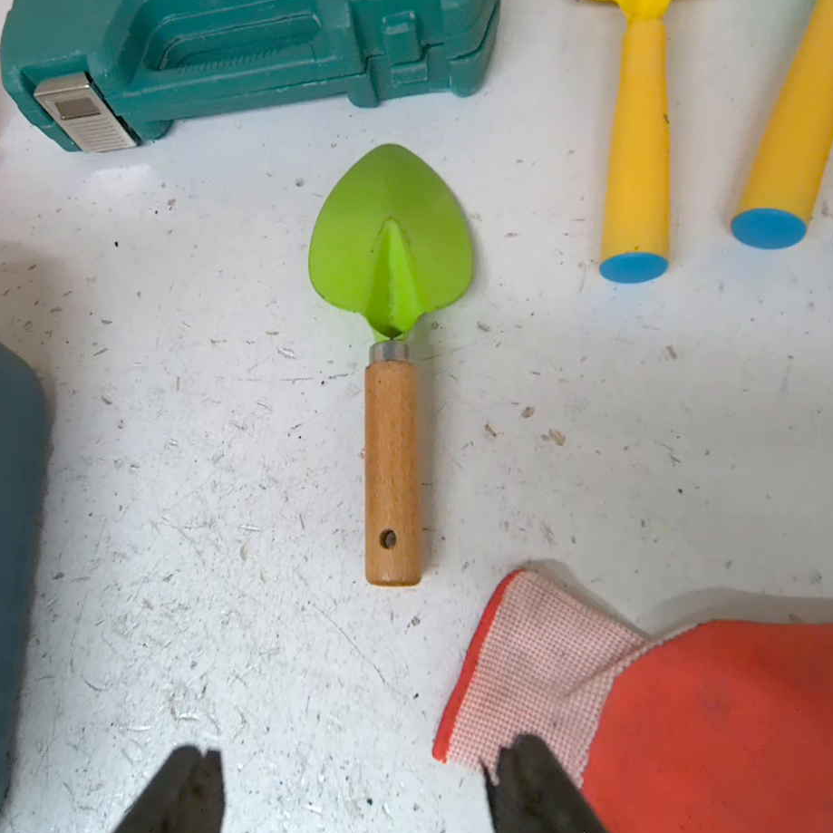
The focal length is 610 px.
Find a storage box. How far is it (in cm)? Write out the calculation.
Location: (188, 9)
Endpoints: (5, 26), (495, 26)
Span in pixels = 495 − 5 = 490 px
True span ≈ 23.8 cm
Depth = focal length × true span ÷ span in pixels = 610 × 23.8 ÷ 490 = 29.6 cm
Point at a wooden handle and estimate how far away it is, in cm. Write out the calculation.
Location: (393, 383)
Endpoints: (392, 342), (394, 585)
Span in pixels = √((394 − 392)² + (585 − 342)²) = 243 px
True span ≈ 8.7 cm
Depth = focal length × true span ÷ span in pixels = 610 × 8.7 ÷ 243 = 21.8 cm
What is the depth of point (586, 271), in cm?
25.9
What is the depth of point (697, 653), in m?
0.201
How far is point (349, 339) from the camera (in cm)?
27.5
